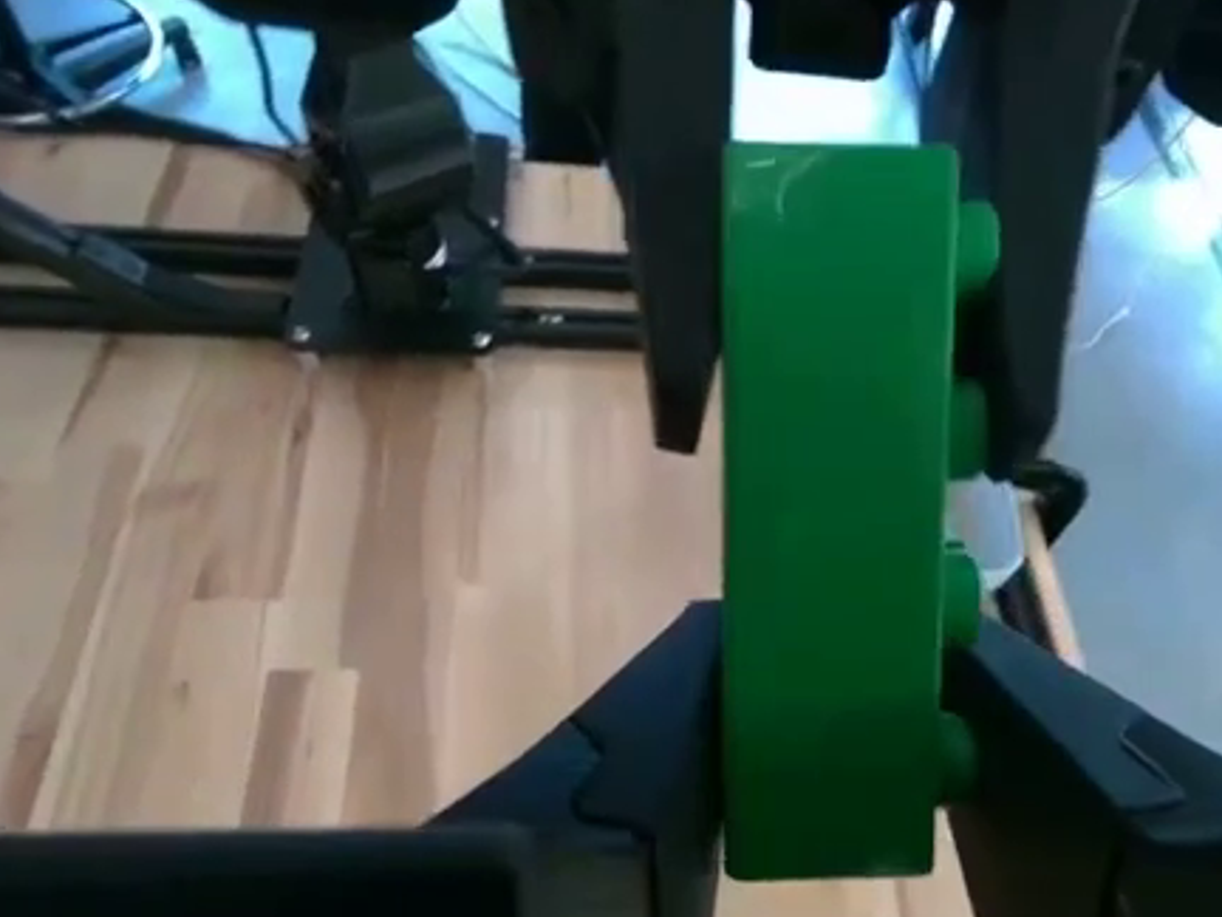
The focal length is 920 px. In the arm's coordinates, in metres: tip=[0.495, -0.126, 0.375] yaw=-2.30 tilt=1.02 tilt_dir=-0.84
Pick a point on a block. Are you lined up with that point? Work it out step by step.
Block: pixel (833, 508)
Going straight down, the gripper lands at: (836, 636)
Error right in the image ≈ -0.008 m
Error up in the image ≈ -0.002 m
Image right, in the arm's axes = (cos(yaw), sin(yaw)) = (cos(-2.30), sin(-2.30)) = (-0.666, -0.746)
Image up, in the arm's axes = (-sin(yaw), cos(yaw)) = (0.746, -0.666)
Move = error right * image right + error up * image up = -0.008 * (-0.666, -0.746) + (-0.002) * (0.746, -0.666) = (0.004, 0.007) m
Goal = tip + move = (0.495, -0.126) + (0.004, 0.007) = (0.499, -0.119) m
Length of the move = sqrt(0.004^2 + 0.007^2) = 0.008 m
Lined up (within 0.02 m)? 0.008 < 0.02, so yes
